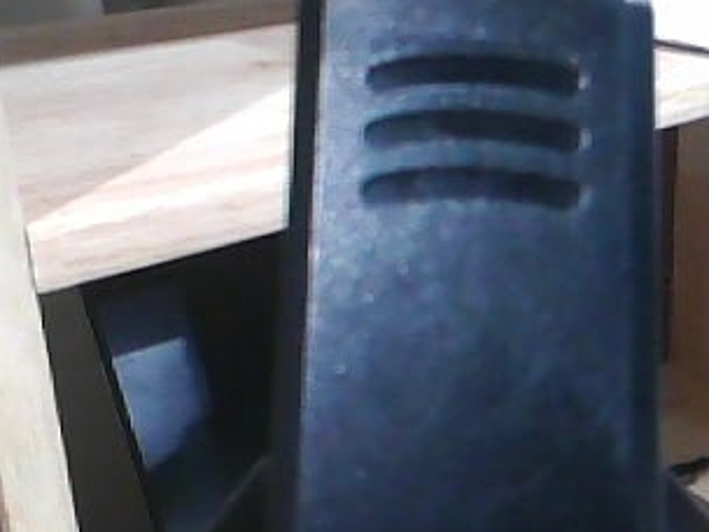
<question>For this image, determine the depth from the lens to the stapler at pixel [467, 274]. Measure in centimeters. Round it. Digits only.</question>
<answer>9</answer>
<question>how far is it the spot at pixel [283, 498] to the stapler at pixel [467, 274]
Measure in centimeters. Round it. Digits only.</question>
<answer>2</answer>
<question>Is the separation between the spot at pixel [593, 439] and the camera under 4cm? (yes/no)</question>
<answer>no</answer>
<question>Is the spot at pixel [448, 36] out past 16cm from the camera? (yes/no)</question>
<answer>no</answer>
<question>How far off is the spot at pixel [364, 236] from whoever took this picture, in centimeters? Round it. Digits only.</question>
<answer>9</answer>
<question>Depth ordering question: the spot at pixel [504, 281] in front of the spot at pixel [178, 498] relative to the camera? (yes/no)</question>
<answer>yes</answer>
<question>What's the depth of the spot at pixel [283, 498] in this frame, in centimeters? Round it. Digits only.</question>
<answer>9</answer>
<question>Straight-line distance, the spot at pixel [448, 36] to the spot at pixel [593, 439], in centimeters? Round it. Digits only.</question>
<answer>3</answer>
